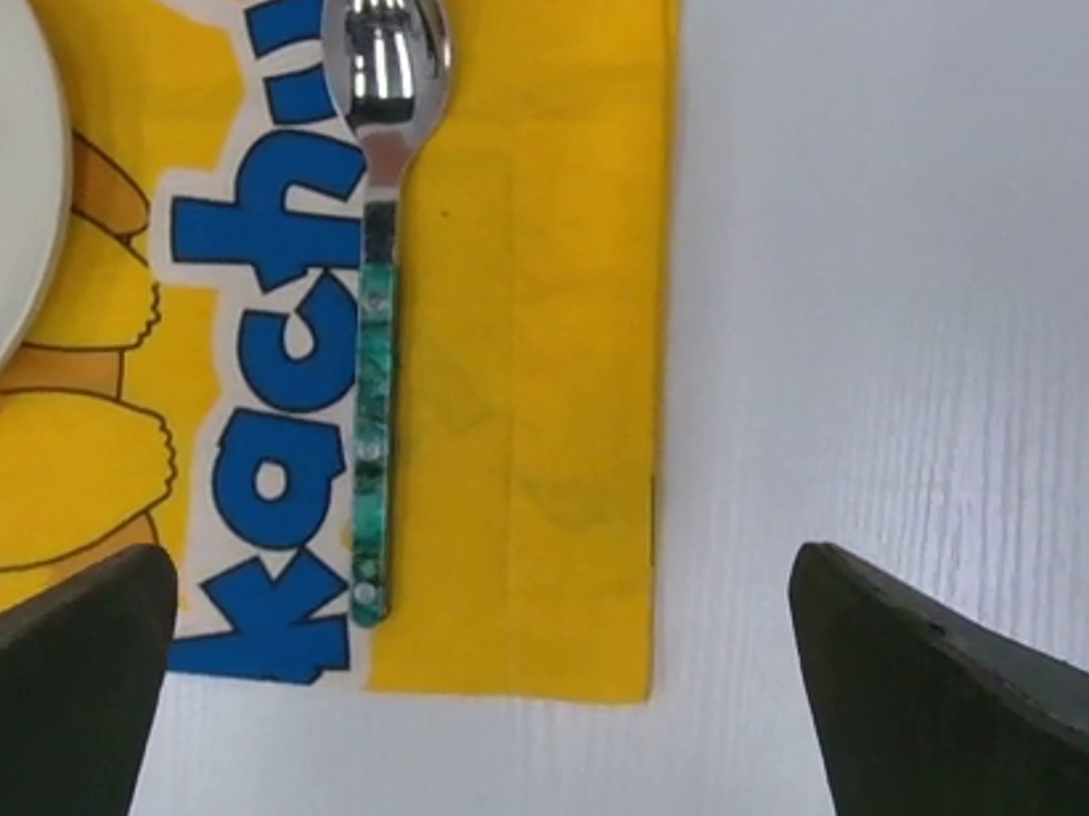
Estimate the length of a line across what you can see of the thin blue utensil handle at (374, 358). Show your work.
Actual span ~ 13.9 cm
Edge pixels: (370, 626), (377, 189)
Apparent span = sqrt((377 - 370)**2 + (626 - 189)**2) = 437 px
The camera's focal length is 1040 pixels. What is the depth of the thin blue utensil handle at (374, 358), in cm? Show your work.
Depth = focal length * actual span / apparent span = 1040 * 13.9 / 437 = 33.1 cm
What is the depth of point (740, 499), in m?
0.313
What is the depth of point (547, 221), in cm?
32.1
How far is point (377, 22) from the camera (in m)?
0.307
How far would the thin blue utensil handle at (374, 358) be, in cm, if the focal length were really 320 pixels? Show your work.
Depth = focal length * actual span / apparent span = 320 * 13.9 / 437 = 10.2 cm
